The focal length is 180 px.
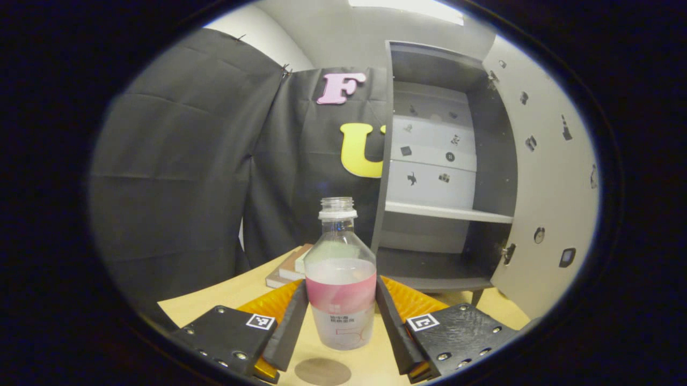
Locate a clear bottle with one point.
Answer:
(340,284)

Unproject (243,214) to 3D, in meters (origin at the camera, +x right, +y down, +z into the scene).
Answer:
(-0.620, 0.141, 0.934)

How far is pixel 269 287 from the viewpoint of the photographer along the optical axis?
1.464 feet

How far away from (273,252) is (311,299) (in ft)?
3.212

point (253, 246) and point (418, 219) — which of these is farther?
point (253, 246)

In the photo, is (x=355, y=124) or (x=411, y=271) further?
(x=355, y=124)

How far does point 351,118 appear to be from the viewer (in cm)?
88.8

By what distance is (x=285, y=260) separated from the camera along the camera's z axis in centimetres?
52.2

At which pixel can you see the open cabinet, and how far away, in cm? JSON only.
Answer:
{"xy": [437, 161], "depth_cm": 60.6}

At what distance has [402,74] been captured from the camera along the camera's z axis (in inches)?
22.00

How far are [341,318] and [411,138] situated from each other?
2.330ft

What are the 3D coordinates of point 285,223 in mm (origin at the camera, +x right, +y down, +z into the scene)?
(-344, 194, 957)

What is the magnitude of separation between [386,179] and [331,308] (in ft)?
0.980

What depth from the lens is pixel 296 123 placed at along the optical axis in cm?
95.3

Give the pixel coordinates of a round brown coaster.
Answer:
(322, 371)

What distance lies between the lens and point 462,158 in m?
0.572

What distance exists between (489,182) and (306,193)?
858 mm

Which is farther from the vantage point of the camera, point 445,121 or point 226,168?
point 226,168

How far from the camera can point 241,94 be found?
2.387 feet

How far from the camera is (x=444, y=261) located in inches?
18.54
